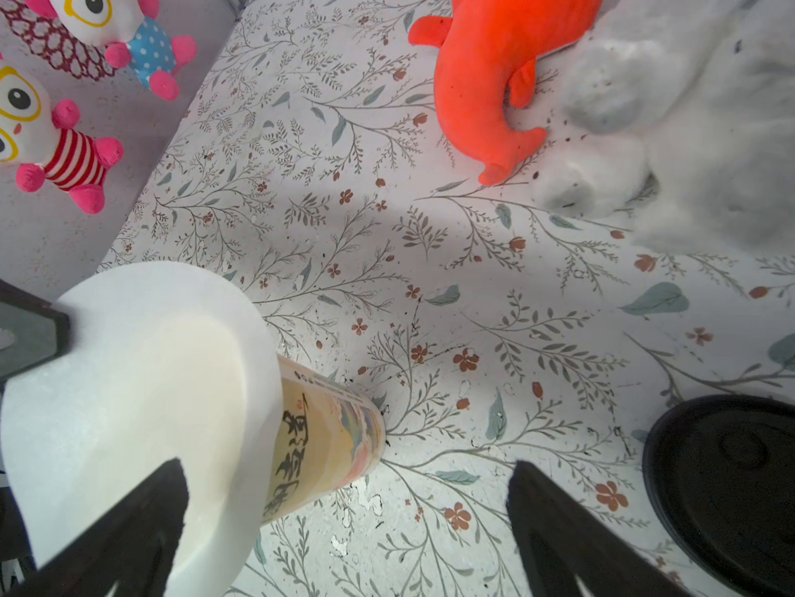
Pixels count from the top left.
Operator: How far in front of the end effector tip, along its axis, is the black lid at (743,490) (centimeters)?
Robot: 4.6
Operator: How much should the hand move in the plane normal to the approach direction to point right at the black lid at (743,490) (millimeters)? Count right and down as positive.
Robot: (194, 67)
